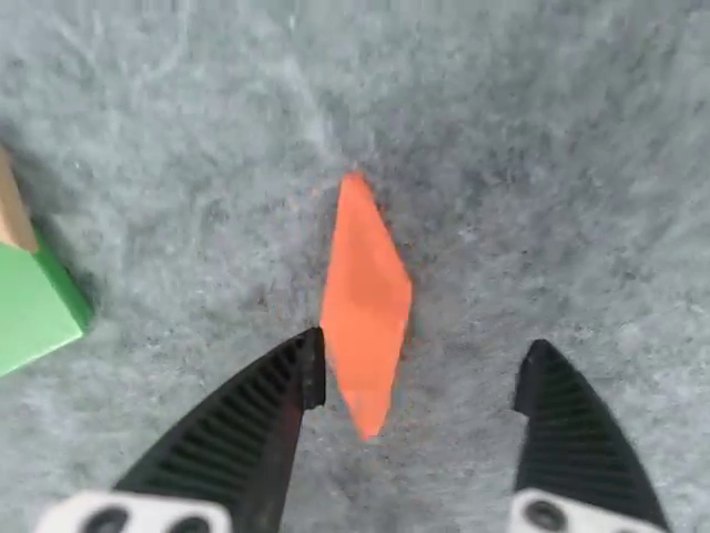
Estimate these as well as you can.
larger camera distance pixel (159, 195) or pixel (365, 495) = pixel (365, 495)
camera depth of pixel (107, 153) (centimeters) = 14.0
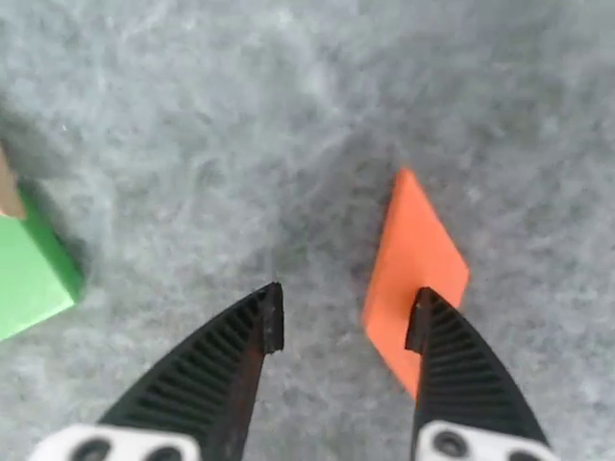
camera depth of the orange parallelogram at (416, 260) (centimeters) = 12.6
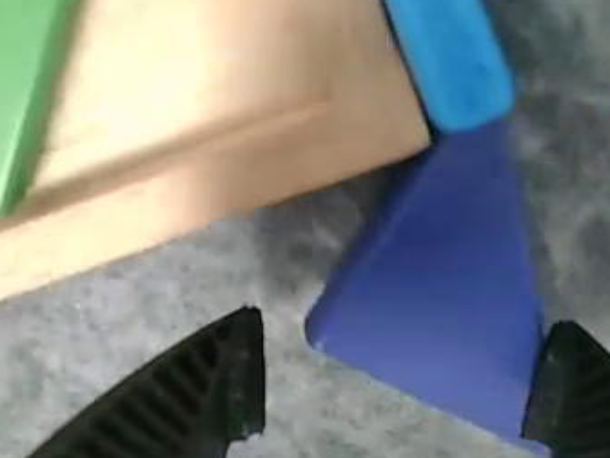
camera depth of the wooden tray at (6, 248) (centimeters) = 12.4
